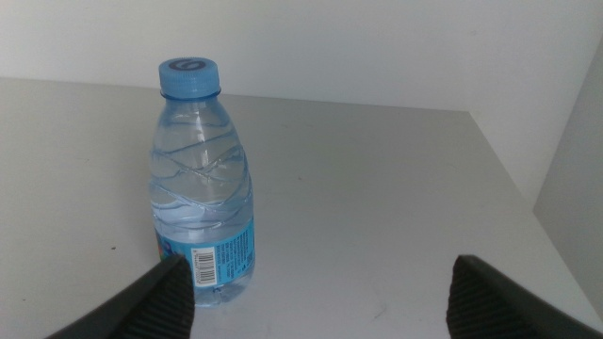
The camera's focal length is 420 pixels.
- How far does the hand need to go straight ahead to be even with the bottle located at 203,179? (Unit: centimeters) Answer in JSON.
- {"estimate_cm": 12.5}
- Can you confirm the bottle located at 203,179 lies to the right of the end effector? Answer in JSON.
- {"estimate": false}
